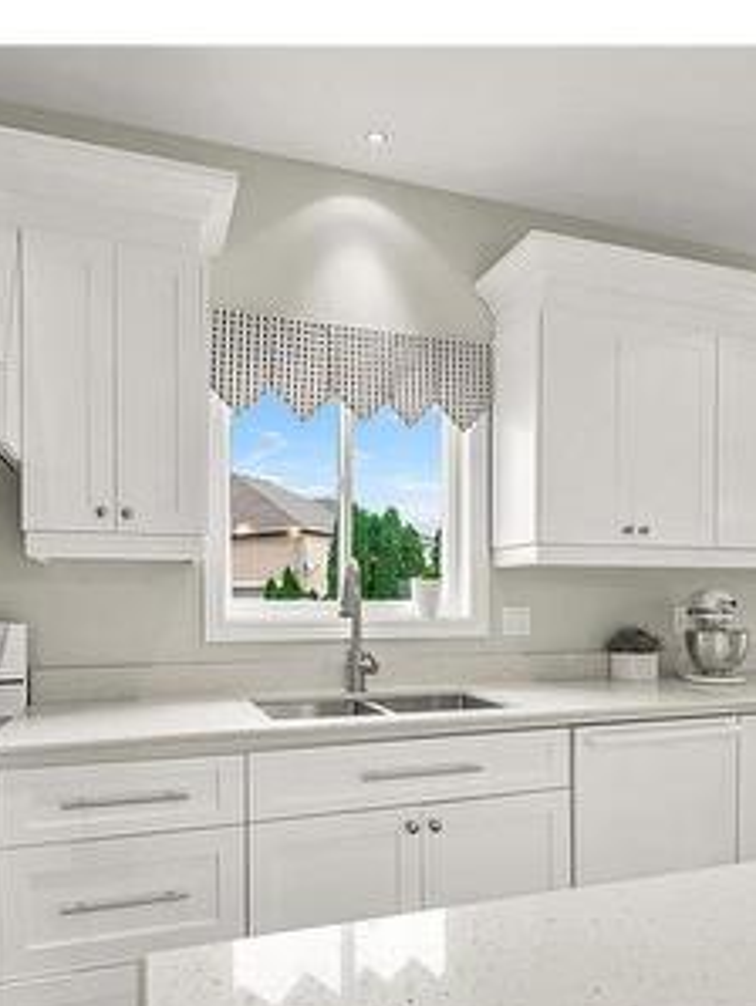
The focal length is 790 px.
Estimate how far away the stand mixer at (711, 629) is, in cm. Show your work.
Endpoints: (710, 588), (710, 682)
True span ≈ 33.1 cm
Span in pixels = 682 - 588 = 94 px
Distance from the camera = focal length · true span / span in pixels = 790 · 33.1 / 94 = 278.2 cm
